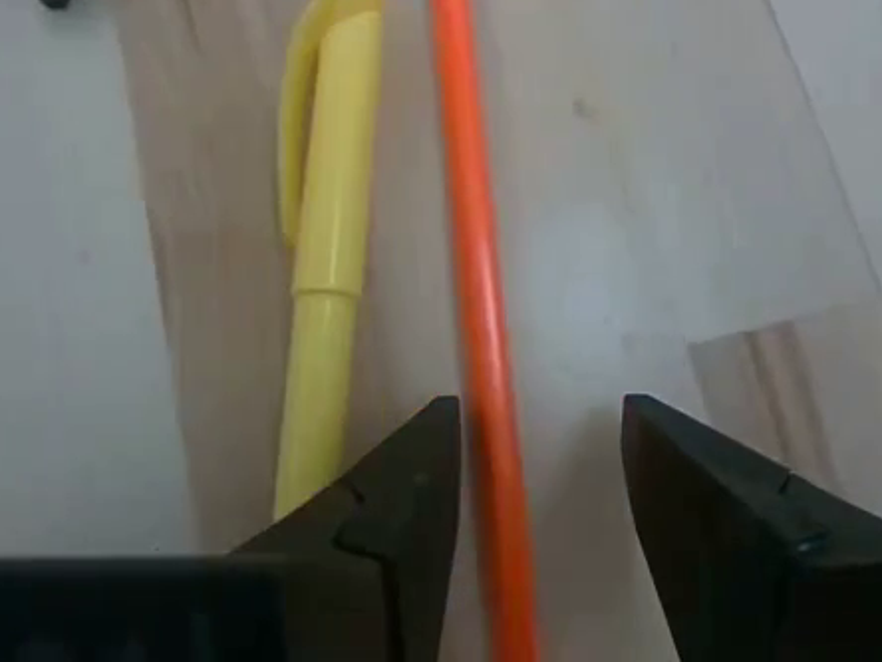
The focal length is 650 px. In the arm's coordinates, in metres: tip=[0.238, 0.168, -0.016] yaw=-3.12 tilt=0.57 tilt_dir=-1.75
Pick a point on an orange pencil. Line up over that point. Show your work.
Orange pencil: pixel (475, 245)
Where the gripper would land: (535, 418)
Error right in the image ≈ -0.010 m
Error up in the image ≈ 0.030 m
Image right, in the arm's axes = (cos(yaw), sin(yaw)) = (cos(-3.12), sin(-3.12)) = (-1.000, -0.022)
Image up, in the arm's axes = (-sin(yaw), cos(yaw)) = (0.022, -1.000)
Move = error right * image right + error up * image up = -0.010 * (-1.000, -0.022) + 0.030 * (0.022, -1.000) = (0.011, -0.030) m
New position = tip + move = (0.238, 0.168) + (0.011, -0.030) = (0.249, 0.138) m
Length of the move = sqrt(0.011^2 + (-0.030)^2) = 0.032 m
Lined up already (within 0.02 m)? 0.032 >= 0.02, so no
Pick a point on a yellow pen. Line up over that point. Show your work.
Yellow pen: pixel (324, 225)
Where the gripper would land: (535, 418)
Error right in the image ≈ -0.036 m
Error up in the image ≈ 0.032 m
Image right, in the arm's axes = (cos(yaw), sin(yaw)) = (cos(-3.12), sin(-3.12)) = (-1.000, -0.022)
Image up, in the arm's axes = (-sin(yaw), cos(yaw)) = (0.022, -1.000)
Move = error right * image right + error up * image up = -0.036 * (-1.000, -0.022) + 0.032 * (0.022, -1.000) = (0.037, -0.031) m
New position = tip + move = (0.238, 0.168) + (0.037, -0.031) = (0.275, 0.137) m
Length of the move = sqrt(0.037^2 + (-0.031)^2) = 0.048 m
Lined up already (within 0.02 m)? 0.048 >= 0.02, so no
